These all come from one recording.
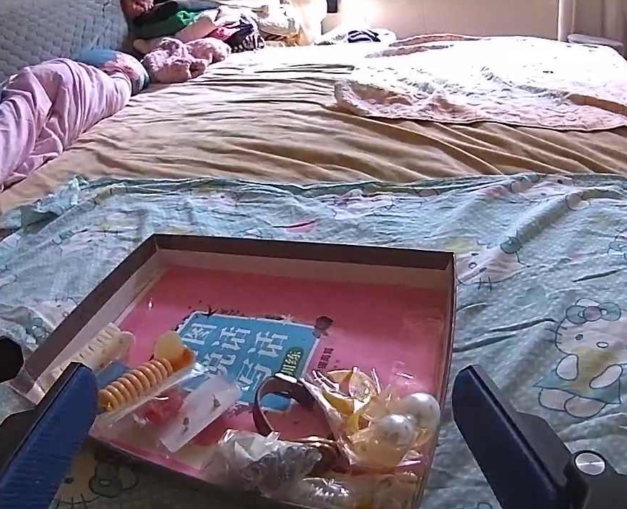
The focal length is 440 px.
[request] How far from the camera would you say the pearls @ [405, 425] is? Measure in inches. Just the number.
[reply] 8.2
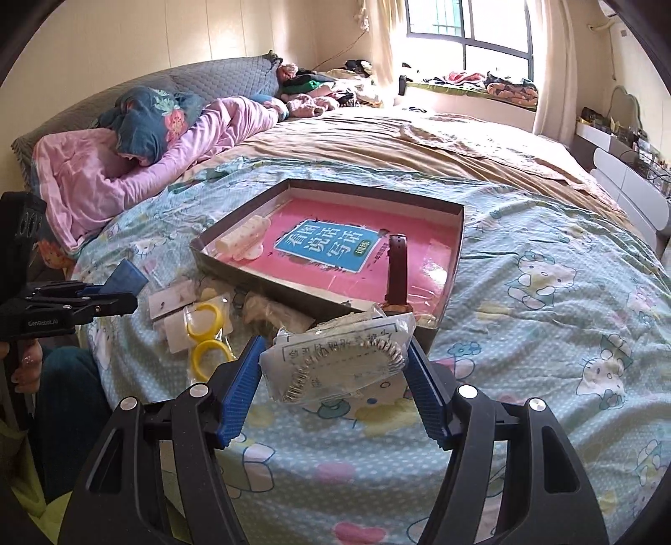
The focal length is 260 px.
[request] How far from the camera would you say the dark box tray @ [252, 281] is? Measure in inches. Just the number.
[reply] 9.8
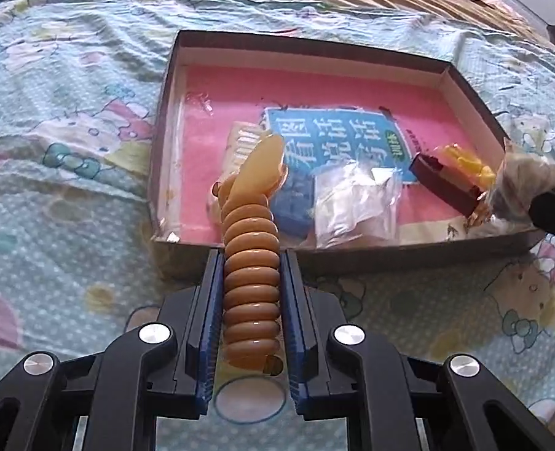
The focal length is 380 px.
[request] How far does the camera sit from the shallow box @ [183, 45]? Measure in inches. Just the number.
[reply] 12.3
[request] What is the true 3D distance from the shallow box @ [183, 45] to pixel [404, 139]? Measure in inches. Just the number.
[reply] 8.7
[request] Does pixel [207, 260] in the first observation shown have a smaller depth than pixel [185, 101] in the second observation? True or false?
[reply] True
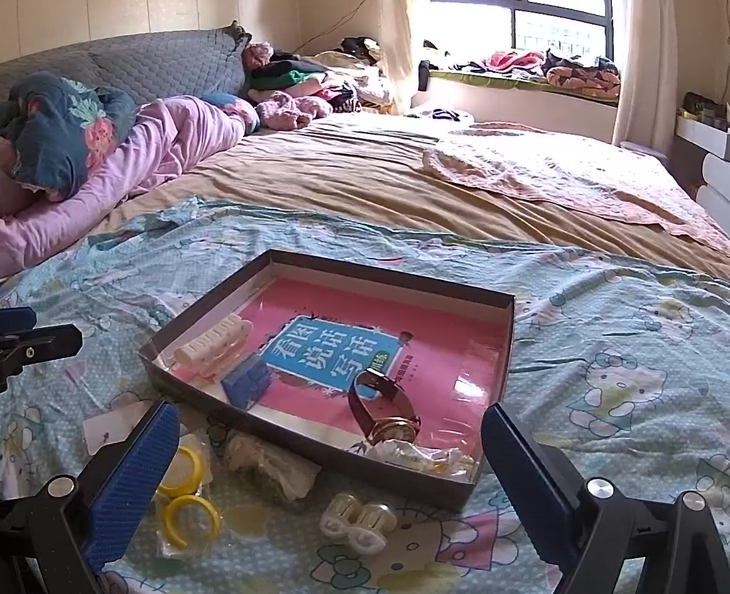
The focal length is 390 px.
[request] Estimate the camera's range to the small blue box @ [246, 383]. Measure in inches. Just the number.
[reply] 11.8
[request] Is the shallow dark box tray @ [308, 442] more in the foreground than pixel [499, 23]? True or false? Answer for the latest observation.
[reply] True
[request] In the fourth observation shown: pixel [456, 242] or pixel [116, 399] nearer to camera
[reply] pixel [116, 399]
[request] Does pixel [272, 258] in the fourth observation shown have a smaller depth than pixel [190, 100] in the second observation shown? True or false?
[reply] True
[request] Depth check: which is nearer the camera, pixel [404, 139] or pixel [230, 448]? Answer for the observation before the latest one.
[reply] pixel [230, 448]
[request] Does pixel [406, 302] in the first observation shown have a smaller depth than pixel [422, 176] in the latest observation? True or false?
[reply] True
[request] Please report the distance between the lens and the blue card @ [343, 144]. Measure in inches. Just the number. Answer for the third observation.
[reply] 11.7
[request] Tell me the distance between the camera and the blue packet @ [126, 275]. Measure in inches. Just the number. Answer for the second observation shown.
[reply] 6.7
